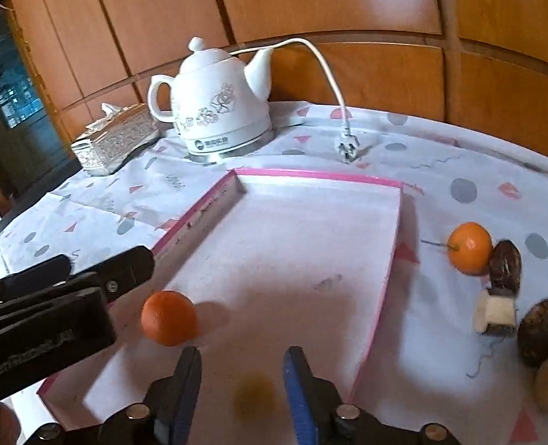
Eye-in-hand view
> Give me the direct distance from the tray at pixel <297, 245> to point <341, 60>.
341 millimeters
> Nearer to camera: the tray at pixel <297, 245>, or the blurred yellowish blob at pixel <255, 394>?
the blurred yellowish blob
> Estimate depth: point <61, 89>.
949 millimeters
